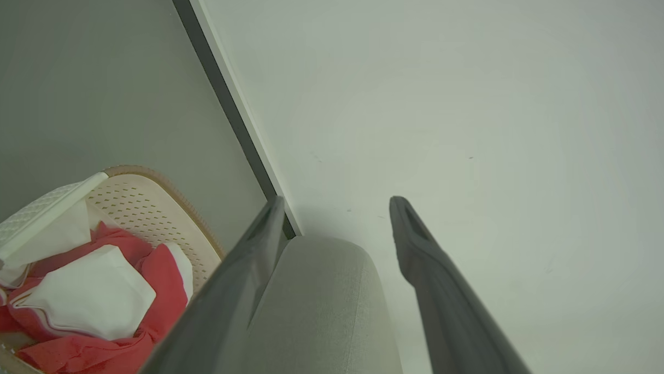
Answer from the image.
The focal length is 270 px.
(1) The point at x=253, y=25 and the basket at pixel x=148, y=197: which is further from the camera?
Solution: The point at x=253, y=25
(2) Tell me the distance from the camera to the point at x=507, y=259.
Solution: 75.3 cm
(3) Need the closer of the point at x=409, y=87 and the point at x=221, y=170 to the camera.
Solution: The point at x=409, y=87
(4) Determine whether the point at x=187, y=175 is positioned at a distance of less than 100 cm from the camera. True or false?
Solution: True
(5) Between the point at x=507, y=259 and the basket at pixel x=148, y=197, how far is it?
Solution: 87.9 cm
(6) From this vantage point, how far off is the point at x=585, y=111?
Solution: 52.0 cm
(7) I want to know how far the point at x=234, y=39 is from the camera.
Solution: 56.7 cm
